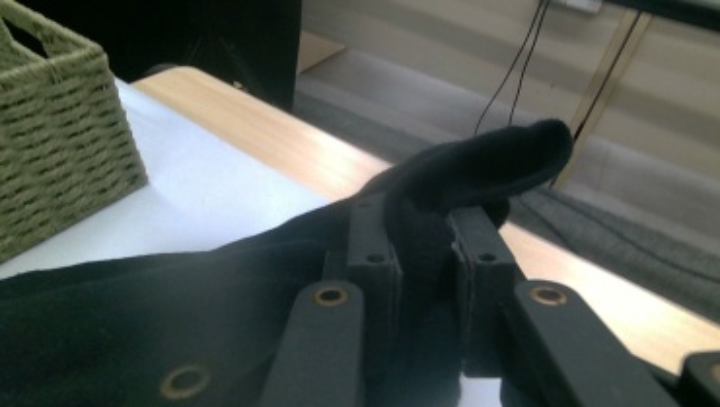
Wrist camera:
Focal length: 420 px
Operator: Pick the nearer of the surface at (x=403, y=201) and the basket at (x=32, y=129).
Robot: The surface at (x=403, y=201)
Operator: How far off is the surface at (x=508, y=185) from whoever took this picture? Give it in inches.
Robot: 4.6 in
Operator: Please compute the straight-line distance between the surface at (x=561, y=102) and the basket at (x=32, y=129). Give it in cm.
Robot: 132.3 cm
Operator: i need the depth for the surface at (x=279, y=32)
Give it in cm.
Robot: 129.3 cm
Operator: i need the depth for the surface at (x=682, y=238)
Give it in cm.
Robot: 132.4 cm
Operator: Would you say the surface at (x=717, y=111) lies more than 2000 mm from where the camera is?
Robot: No
